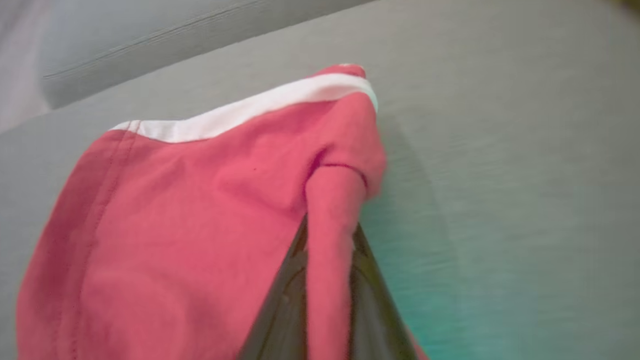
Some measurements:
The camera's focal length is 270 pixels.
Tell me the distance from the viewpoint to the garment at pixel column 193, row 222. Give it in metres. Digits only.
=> 0.154
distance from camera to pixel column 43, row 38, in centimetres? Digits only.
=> 37.8
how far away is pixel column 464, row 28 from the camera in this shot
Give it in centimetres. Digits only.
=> 19.8
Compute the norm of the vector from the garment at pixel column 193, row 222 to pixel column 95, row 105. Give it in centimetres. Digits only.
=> 16.7
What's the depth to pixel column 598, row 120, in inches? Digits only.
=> 5.5
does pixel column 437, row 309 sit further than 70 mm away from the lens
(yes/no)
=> yes
